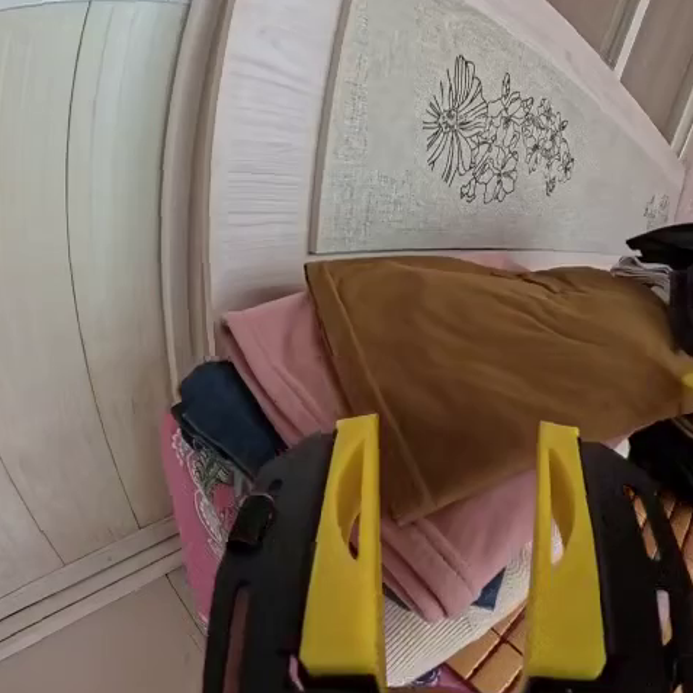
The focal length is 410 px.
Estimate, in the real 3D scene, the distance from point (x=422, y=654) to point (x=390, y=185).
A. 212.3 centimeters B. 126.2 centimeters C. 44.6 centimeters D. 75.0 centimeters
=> C. 44.6 centimeters
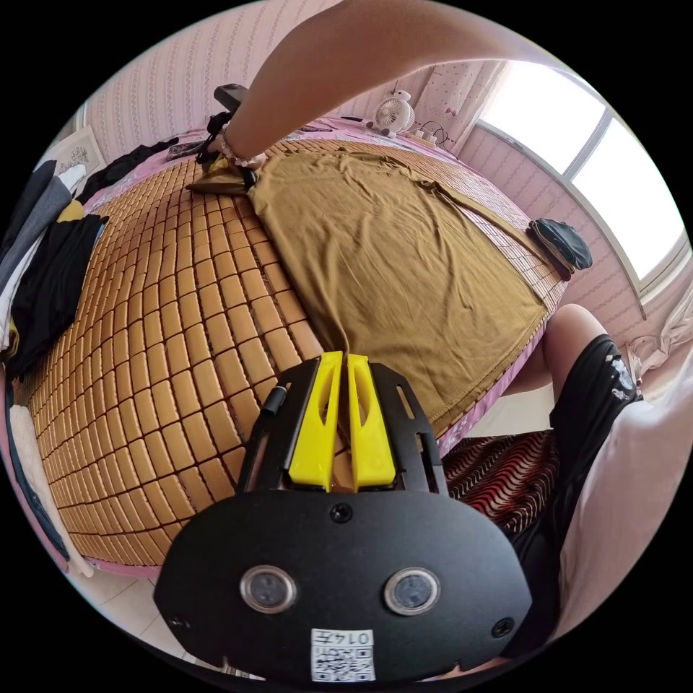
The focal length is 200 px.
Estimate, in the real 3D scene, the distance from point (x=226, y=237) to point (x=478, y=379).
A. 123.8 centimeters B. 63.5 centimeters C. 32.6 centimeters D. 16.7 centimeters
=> C. 32.6 centimeters
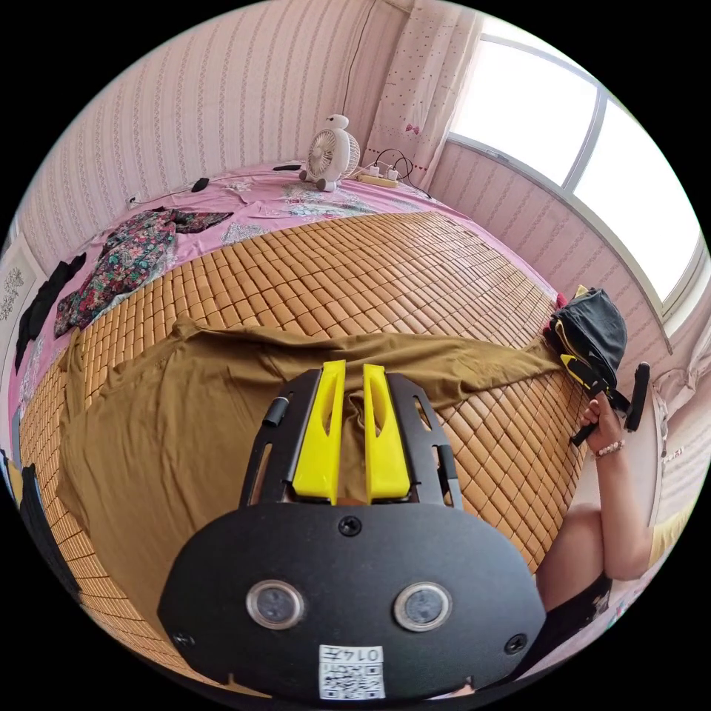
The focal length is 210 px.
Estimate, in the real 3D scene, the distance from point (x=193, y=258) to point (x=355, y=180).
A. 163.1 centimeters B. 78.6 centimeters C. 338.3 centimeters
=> B. 78.6 centimeters
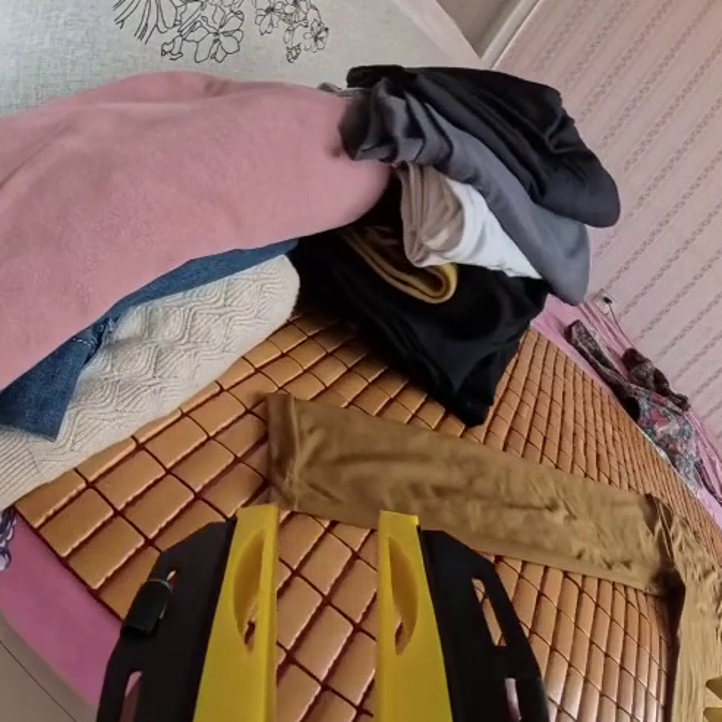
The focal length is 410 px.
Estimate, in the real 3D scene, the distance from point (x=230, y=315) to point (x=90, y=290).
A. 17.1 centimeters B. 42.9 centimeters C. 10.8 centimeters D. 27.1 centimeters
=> C. 10.8 centimeters
